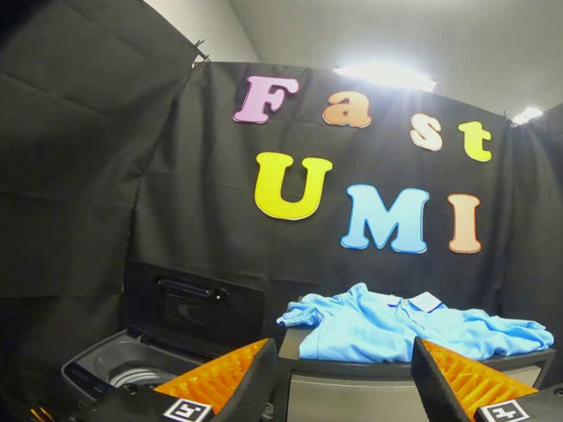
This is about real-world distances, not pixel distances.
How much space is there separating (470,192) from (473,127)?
0.433m

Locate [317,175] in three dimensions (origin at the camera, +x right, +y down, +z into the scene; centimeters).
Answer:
(15.0, -17.4, 119.3)

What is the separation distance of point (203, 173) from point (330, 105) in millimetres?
685

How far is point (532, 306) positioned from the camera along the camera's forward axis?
674 millimetres

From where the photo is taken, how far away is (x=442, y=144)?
112.9 cm

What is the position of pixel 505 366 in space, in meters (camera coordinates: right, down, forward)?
(0.257, 0.219, 0.206)

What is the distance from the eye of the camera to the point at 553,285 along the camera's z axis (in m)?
0.607

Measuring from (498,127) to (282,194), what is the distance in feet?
3.879

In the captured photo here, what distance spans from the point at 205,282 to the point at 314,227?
0.654 m

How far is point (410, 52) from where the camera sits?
2019mm

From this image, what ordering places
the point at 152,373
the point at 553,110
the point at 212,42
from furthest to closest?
the point at 212,42
the point at 553,110
the point at 152,373

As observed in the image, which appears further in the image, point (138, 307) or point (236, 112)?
point (236, 112)

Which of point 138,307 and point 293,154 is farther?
point 293,154

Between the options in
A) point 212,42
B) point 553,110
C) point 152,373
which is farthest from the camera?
point 212,42

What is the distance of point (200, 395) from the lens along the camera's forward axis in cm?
8.4

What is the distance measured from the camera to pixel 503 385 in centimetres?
6.2

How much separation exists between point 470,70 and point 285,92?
78.63 inches

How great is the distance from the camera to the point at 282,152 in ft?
4.054

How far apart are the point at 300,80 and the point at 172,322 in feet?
4.342

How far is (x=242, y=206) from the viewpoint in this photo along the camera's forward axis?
1181 mm

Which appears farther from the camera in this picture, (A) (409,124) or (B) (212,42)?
(B) (212,42)

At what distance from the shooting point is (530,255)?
30.14 inches

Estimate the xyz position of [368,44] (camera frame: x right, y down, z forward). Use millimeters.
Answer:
(667, -1814, 2108)
